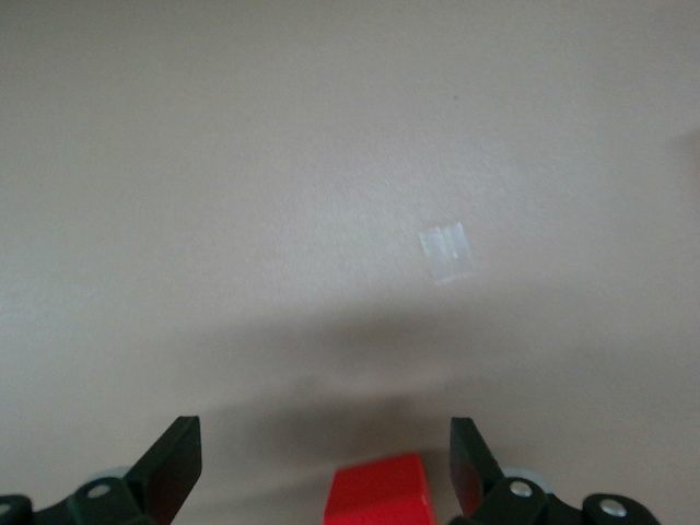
### Say the depth of the spot at pixel x=289, y=198.
The spot at pixel x=289, y=198 has a depth from the camera of 24.1 cm.

### Compared with the spot at pixel x=551, y=475, is the spot at pixel x=191, y=483 closer to the camera?
Yes.

### What's the z-distance of the spot at pixel x=84, y=95 from the camera?
The z-distance from the camera to the spot at pixel x=84, y=95 is 24.9 cm.

### How far is the spot at pixel x=133, y=444 from me, looking through this camera?
In this image, the depth of the spot at pixel x=133, y=444 is roughly 24.5 cm.

### What is the depth value of the spot at pixel x=454, y=26?
From the viewpoint of this photo, the spot at pixel x=454, y=26 is 23.7 cm away.

